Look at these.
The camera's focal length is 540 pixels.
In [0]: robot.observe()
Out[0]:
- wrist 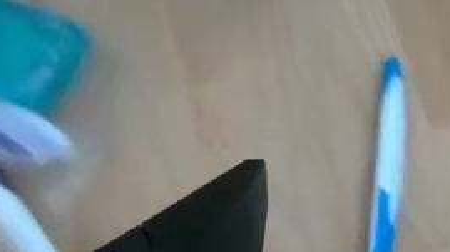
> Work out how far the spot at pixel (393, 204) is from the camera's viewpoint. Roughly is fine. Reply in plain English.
Depth: 8 inches.
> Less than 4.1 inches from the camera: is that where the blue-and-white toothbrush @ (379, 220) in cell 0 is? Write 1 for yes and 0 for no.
0
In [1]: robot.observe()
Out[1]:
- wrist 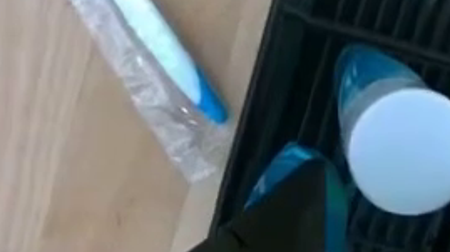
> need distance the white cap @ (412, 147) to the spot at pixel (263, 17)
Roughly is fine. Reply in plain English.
Close to 4 inches.
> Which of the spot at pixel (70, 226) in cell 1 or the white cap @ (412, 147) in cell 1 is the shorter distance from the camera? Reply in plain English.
The white cap @ (412, 147) in cell 1 is closer.
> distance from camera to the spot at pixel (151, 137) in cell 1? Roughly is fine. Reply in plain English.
The camera is 8 inches from the spot at pixel (151, 137) in cell 1.
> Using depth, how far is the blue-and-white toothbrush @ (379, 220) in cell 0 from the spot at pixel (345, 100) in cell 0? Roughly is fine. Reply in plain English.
It comes to 2 inches.
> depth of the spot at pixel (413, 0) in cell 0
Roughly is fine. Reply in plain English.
It's 9 inches away.
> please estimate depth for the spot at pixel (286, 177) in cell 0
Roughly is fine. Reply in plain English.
The spot at pixel (286, 177) in cell 0 sits about 8 inches away.
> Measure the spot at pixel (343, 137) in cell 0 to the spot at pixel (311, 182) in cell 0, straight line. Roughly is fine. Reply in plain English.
I'd say 1 inch.
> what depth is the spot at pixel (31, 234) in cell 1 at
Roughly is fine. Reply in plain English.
Looks like 9 inches.
